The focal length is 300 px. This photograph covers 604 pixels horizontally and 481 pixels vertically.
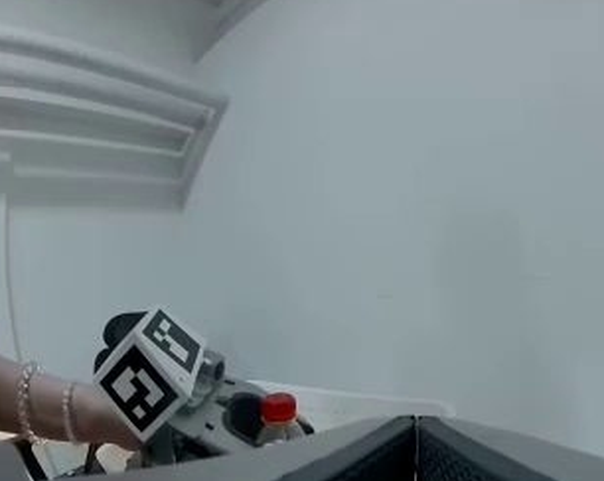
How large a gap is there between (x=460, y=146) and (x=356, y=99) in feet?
1.314

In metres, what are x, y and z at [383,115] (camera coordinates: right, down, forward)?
(0.230, -0.393, 0.873)

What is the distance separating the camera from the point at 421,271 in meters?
0.788

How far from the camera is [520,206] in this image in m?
0.596

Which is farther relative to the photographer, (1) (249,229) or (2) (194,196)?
(2) (194,196)

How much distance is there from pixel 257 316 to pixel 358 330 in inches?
19.47

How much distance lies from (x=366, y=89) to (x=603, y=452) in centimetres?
131.8

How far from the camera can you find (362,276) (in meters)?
0.923

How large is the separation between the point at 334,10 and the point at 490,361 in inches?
52.63

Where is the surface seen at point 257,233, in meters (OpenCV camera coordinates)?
(-0.177, -0.028, 1.254)

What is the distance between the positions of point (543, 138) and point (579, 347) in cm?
55.0

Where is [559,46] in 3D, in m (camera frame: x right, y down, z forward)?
(0.605, -0.545, 0.507)

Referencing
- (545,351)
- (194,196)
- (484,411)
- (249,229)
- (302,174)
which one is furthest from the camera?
(194,196)

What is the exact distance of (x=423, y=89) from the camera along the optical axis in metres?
0.783

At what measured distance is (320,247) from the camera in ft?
3.393

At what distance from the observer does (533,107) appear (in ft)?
1.856

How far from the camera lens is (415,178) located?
80.2 cm

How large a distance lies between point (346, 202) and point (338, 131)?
0.245 metres

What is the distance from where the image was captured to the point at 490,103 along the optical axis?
648mm

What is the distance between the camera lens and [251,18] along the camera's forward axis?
4.507ft

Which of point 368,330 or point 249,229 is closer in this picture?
point 368,330

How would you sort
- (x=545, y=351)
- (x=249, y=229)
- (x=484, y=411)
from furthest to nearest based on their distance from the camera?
(x=249, y=229), (x=484, y=411), (x=545, y=351)

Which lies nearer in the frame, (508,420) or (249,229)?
(508,420)
